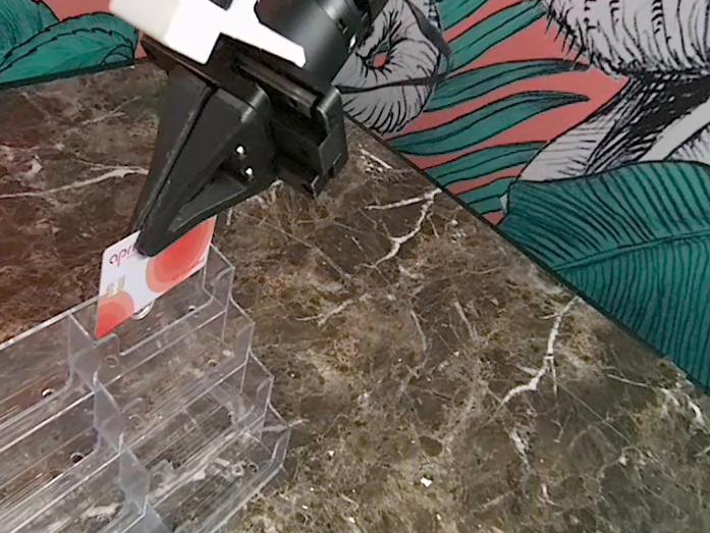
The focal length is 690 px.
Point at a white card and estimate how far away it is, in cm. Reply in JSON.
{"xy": [154, 291], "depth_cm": 35.1}
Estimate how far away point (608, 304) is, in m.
0.756
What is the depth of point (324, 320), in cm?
54.0
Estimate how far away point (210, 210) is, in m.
0.342
